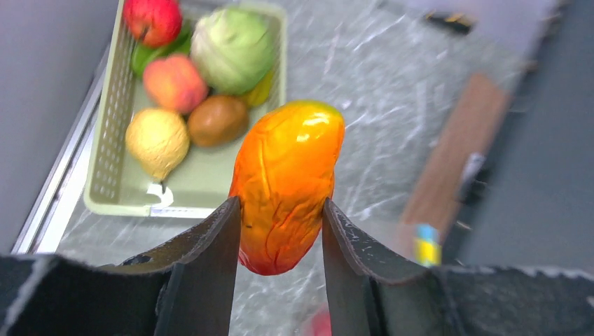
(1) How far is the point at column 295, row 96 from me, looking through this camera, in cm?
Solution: 49.3 cm, roughly.
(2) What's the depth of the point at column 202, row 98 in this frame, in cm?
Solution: Close to 39.7 cm.
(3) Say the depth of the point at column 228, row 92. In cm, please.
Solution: Around 38.8 cm.
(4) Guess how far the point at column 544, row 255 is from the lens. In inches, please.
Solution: The depth is 7.6 in.
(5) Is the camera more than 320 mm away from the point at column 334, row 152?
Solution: no
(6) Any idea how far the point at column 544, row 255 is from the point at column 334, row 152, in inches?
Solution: Best guess: 6.5 in.
